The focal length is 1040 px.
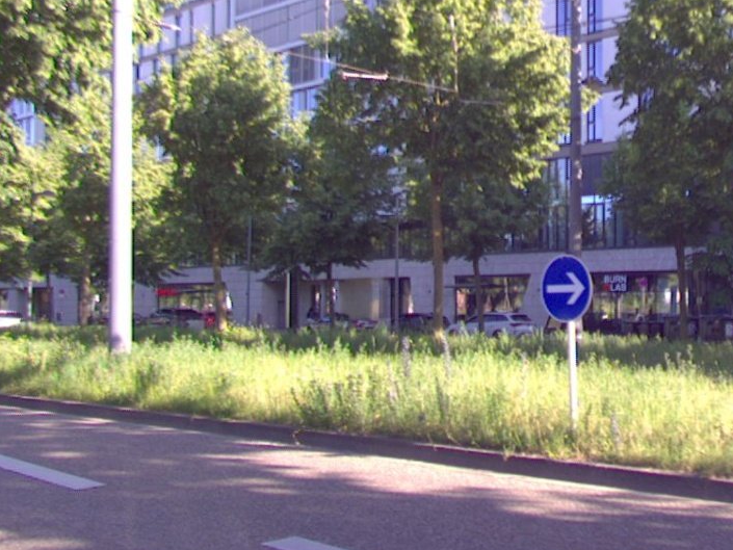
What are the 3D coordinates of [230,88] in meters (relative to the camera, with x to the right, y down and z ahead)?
(-4.11, -5.71, 34.44)

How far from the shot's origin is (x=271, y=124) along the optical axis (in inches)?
1370

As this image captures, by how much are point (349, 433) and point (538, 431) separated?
2284 millimetres

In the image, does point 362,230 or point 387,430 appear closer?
point 387,430

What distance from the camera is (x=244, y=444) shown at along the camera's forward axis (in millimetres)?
11403

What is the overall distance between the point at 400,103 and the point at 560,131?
16.1ft

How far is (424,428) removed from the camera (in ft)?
32.8

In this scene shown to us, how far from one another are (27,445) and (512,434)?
589cm

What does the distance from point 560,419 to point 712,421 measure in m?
1.59

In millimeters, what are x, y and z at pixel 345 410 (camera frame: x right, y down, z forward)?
(-181, 1354, 10925)

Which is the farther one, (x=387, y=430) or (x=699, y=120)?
(x=699, y=120)

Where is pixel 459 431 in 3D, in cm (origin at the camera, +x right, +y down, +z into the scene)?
(86, 141, 956)

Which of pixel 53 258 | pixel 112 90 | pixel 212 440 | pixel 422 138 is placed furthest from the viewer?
pixel 53 258

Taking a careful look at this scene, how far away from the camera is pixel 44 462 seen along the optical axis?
35.6 feet

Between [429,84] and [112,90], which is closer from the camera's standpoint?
[112,90]

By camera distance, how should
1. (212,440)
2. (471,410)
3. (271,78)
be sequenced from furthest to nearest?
1. (271,78)
2. (212,440)
3. (471,410)

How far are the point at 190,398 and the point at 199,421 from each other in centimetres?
78

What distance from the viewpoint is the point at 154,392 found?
1379 cm

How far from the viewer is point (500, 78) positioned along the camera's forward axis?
85.7 ft

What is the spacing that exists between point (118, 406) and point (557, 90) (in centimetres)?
1589

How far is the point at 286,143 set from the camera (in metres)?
36.1

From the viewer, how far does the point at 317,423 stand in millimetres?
11138

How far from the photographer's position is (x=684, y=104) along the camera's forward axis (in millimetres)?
21421
